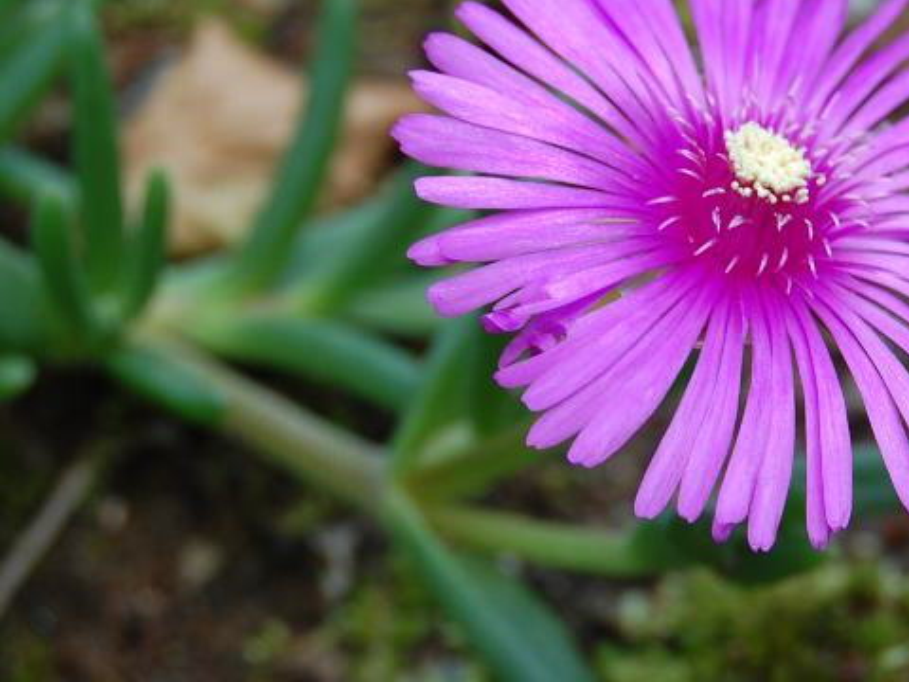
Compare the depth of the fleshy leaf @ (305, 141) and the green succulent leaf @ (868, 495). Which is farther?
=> The fleshy leaf
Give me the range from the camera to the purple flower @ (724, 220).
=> 0.136 metres
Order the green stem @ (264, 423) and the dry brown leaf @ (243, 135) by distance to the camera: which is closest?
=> The green stem
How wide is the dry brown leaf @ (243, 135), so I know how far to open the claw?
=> 0.017 metres
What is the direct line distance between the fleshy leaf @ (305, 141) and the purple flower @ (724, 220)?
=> 0.046 metres
